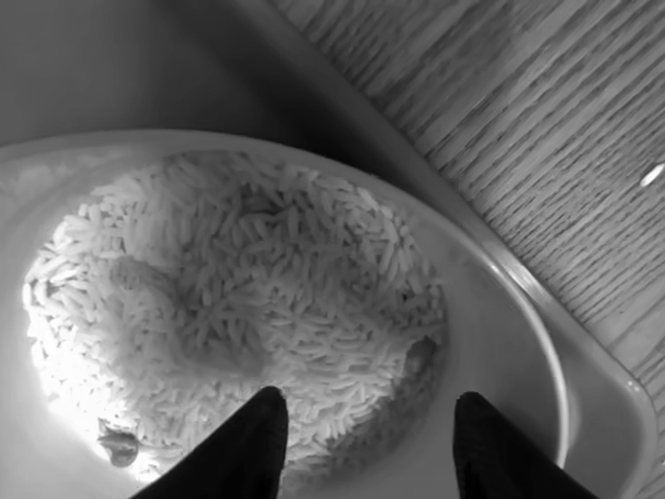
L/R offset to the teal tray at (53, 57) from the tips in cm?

6.1cm to the left

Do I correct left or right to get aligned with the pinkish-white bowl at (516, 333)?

Right

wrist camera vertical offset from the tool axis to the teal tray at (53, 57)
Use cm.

6.8cm up

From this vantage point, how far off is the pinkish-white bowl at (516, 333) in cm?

9.3cm

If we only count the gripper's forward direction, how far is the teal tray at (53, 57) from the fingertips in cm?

2.4cm

